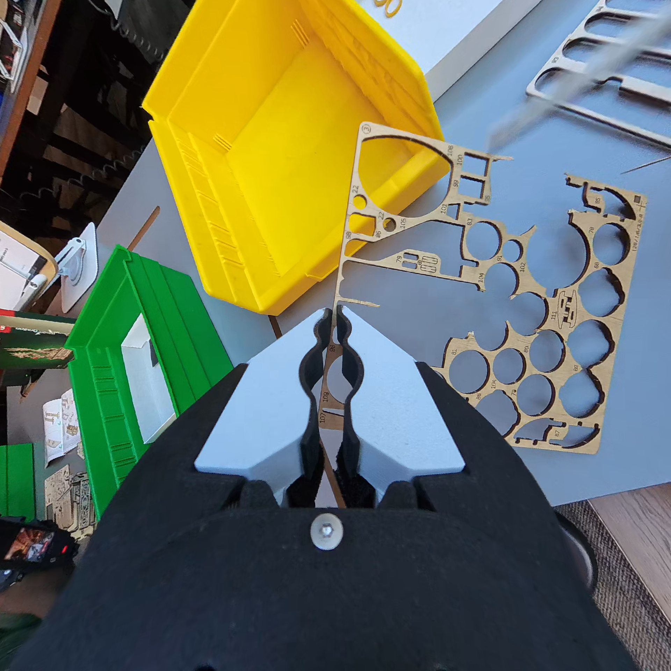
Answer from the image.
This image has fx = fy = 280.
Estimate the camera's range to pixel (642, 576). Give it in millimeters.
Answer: Maybe 672 millimeters.
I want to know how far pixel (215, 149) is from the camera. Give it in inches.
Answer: About 15 inches from the camera.
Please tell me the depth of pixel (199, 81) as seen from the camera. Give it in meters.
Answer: Its depth is about 0.33 meters.
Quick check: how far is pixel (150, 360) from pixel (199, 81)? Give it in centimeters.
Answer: Around 40 centimeters.
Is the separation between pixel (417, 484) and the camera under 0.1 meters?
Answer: Yes.
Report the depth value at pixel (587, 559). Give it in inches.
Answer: Close to 26 inches.
